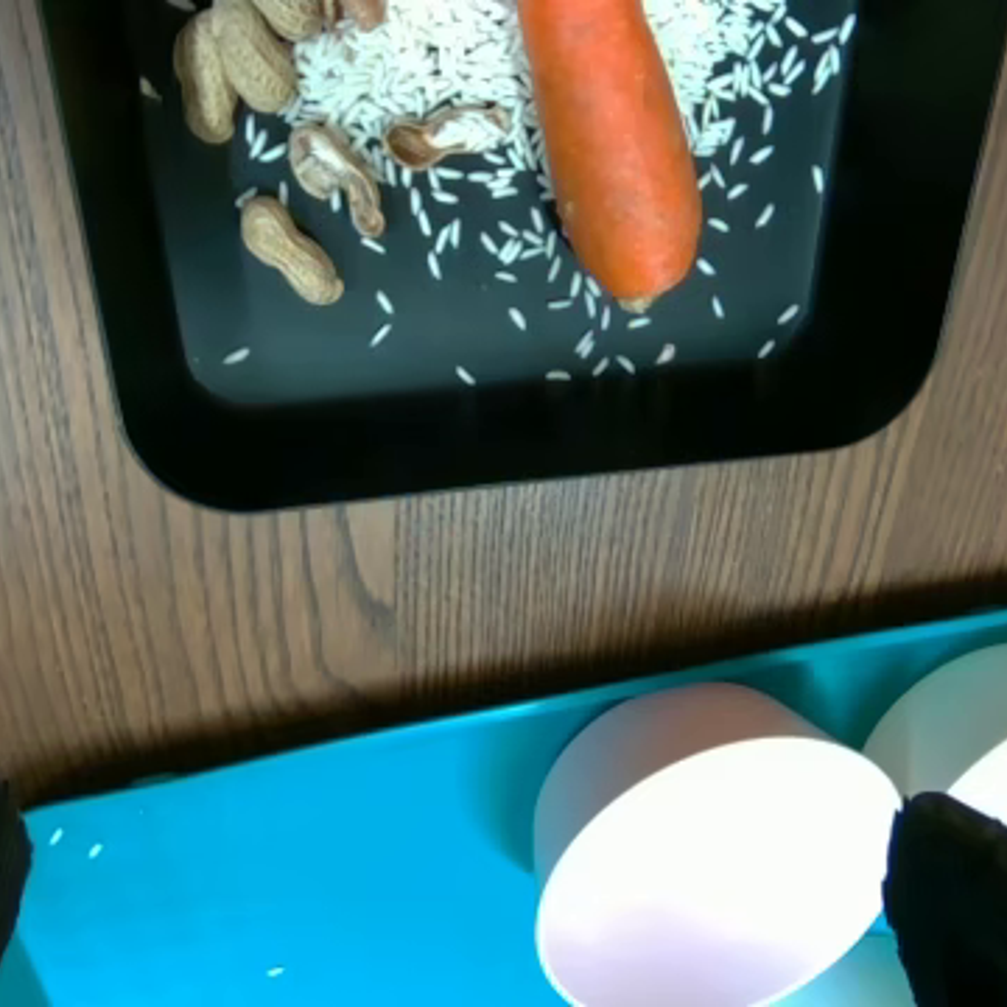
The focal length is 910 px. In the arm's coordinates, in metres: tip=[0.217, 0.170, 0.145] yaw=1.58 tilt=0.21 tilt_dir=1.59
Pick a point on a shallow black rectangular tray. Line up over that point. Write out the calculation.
Shallow black rectangular tray: pixel (353, 420)
Spot straight below the gripper: (329, 382)
Offset right in the image ≈ 0.006 m
Offset up in the image ≈ -0.010 m
Image right, in the arm's axes = (cos(yaw), sin(yaw)) = (cos(1.58), sin(1.58)) = (-0.009, 1.000)
Image up, in the arm's axes = (-sin(yaw), cos(yaw)) = (-1.000, -0.009)
Move = offset right · image right + offset up · image up = 0.006 · (-0.009, 1.000) + (-0.010) · (-1.000, -0.009) = (0.010, 0.006) m
New position = tip + move = (0.217, 0.170) + (0.010, 0.006) = (0.227, 0.176) m
Length of the move = √(0.010² + 0.006²) = 0.012 m
Lined up before moving (within 0.02 m)? 0.012 < 0.02, so yes
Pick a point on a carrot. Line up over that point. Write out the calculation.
Carrot: pixel (613, 130)
Spot straight below the gripper: (329, 382)
Offset right in the image ≈ 0.059 m
Offset up in the image ≈ 0.060 m
Image right, in the arm's axes = (cos(yaw), sin(yaw)) = (cos(1.58), sin(1.58)) = (-0.009, 1.000)
Image up, in the arm's axes = (-sin(yaw), cos(yaw)) = (-1.000, -0.009)
Move = offset right · image right + offset up · image up = 0.059 · (-0.009, 1.000) + 0.060 · (-1.000, -0.009) = (-0.061, 0.058) m
New position = tip + move = (0.217, 0.170) + (-0.061, 0.058) = (0.156, 0.228) m
Length of the move = √((-0.061)² + 0.058²) = 0.084 m
Lined up before moving (within 0.02 m)? 0.084 ≥ 0.02, so no
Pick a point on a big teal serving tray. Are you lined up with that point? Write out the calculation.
Big teal serving tray: pixel (303, 876)
Spot straight below the gripper: (329, 382)
Offset right in the image ≈ -0.018 m
Offset up in the image ≈ -0.171 m
Image right, in the arm's axes = (cos(yaw), sin(yaw)) = (cos(1.58), sin(1.58)) = (-0.009, 1.000)
Image up, in the arm's axes = (-sin(yaw), cos(yaw)) = (-1.000, -0.009)
Move = offset right · image right + offset up · image up = -0.018 · (-0.009, 1.000) + (-0.171) · (-1.000, -0.009) = (0.171, -0.016) m
New position = tip + move = (0.217, 0.170) + (0.171, -0.016) = (0.388, 0.154) m
Length of the move = √(0.171² + (-0.016)²) = 0.172 m
Lined up (within 0.02 m)? 0.172 ≥ 0.02, so no
